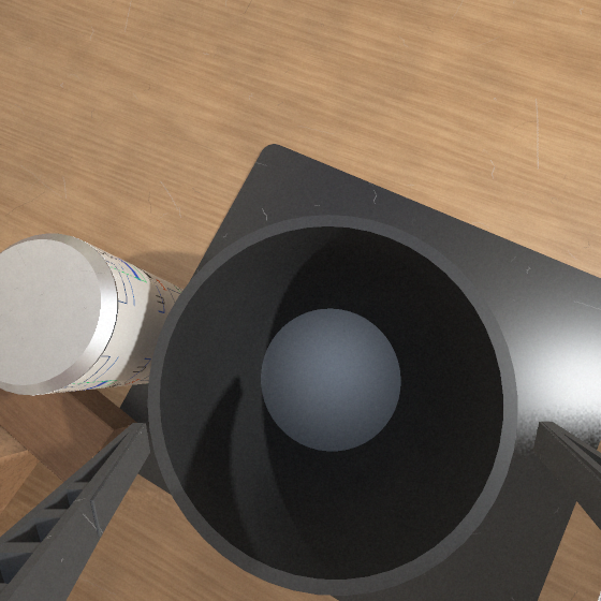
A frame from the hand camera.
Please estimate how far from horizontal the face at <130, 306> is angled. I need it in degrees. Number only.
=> 90
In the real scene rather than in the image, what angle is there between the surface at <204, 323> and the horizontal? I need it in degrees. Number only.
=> 88
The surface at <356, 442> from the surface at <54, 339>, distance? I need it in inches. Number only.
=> 7.1
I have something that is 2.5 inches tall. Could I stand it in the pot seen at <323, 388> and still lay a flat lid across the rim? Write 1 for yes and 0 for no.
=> 1
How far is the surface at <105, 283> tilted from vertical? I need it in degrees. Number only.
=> 45
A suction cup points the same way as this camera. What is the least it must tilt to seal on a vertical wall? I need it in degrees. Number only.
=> 79
